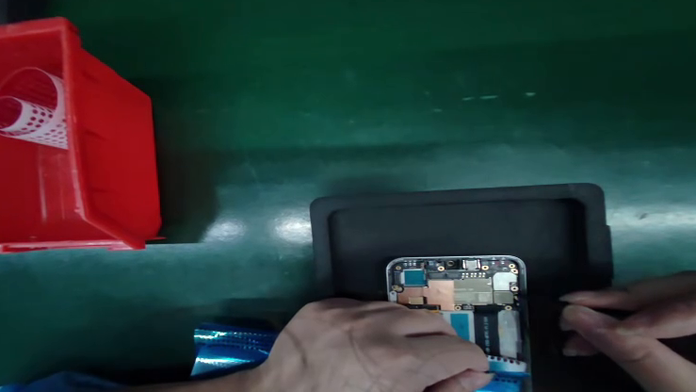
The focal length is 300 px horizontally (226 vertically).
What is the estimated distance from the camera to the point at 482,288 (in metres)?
0.172

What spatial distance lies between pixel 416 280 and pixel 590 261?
9.1 cm

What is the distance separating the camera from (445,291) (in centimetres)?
17.2

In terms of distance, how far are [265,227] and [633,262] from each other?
0.734ft

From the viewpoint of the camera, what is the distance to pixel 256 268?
7.35 inches

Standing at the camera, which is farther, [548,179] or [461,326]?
[548,179]

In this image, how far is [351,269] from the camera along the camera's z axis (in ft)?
0.581

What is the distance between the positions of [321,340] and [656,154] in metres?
0.235

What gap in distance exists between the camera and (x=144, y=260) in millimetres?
184

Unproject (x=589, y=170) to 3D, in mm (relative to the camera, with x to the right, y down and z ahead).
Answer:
(142, -19, 199)

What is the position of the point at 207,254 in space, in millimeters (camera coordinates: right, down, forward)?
(-96, 53, 187)

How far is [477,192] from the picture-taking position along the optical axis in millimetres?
179

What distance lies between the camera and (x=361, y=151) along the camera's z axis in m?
0.199

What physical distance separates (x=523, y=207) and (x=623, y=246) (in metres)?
0.071

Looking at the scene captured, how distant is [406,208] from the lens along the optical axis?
7.17 inches

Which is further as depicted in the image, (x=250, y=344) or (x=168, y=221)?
(x=168, y=221)

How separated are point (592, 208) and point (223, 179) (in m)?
0.215

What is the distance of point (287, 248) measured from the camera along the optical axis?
18.9 centimetres

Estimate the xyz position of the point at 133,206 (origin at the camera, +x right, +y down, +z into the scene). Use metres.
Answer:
(-0.123, 0.008, 0.156)

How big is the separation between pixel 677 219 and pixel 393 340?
199mm
